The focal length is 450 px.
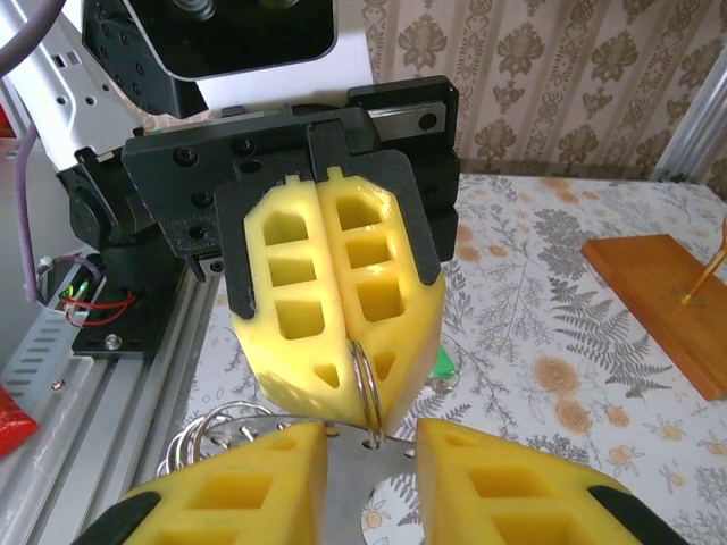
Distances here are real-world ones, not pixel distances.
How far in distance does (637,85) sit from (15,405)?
85.1 centimetres

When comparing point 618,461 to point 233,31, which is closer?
point 233,31

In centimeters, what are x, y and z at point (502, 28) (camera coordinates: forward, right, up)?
(60.5, 18.7, 33.5)

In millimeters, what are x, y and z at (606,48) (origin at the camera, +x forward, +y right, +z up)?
(630, 344, 322)

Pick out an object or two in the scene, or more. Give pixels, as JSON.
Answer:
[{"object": "green-headed key", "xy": [442, 363]}]

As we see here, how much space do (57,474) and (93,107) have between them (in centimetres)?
26.6

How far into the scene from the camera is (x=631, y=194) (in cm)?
65.6

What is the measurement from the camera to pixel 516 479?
7.2 centimetres

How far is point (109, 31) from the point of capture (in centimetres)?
21.4

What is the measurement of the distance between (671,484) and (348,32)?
39.2 cm

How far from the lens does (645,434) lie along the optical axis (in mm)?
365

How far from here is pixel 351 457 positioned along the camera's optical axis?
10.0cm

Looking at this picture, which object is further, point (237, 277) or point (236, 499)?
point (237, 277)

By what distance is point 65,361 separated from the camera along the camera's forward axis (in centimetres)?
37.4

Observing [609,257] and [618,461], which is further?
[609,257]

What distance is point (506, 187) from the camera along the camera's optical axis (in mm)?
643

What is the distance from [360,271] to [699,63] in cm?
80.0

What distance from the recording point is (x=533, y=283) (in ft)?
1.619
